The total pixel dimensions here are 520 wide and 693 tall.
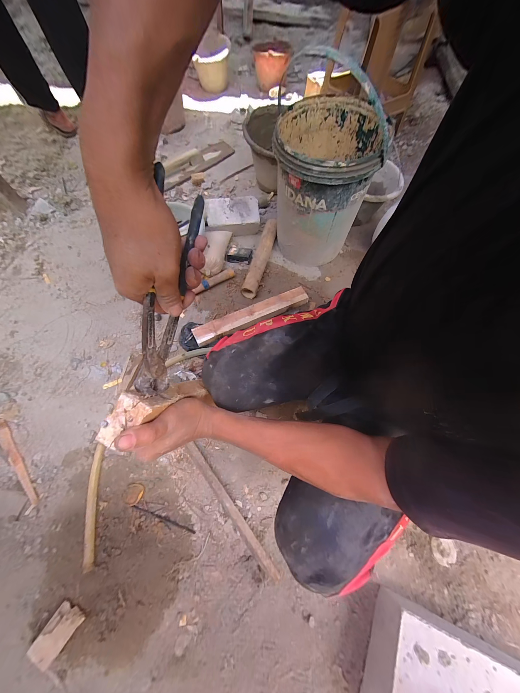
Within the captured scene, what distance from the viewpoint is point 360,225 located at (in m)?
0.911

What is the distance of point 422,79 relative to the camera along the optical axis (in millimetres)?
1087

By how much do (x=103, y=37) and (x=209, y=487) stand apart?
2.330 feet

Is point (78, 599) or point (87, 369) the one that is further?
point (87, 369)

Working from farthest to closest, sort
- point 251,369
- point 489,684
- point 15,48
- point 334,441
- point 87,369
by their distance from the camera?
point 15,48 > point 87,369 > point 489,684 > point 251,369 > point 334,441

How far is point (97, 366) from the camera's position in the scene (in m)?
0.713

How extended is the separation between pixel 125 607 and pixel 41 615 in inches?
7.09

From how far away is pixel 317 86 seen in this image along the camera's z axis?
110.3 cm

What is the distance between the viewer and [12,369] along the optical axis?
0.702 meters

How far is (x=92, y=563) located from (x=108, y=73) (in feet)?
2.671

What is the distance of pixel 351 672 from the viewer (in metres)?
0.457

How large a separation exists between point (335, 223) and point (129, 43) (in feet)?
2.151

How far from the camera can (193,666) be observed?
461 millimetres

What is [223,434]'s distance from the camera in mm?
299

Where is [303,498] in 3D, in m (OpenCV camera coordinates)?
(0.059, 0.208, 0.303)

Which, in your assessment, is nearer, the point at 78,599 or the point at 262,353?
the point at 262,353

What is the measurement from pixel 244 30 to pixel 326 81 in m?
1.368

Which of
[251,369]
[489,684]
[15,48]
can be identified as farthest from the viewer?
[15,48]

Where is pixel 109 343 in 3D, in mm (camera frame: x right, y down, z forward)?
(-502, -10, 740)

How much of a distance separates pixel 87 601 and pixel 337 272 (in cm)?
114.5

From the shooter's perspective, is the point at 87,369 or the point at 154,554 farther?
the point at 87,369

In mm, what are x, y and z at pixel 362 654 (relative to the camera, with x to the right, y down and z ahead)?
(216, 651, 468)

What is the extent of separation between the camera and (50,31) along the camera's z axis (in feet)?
2.912
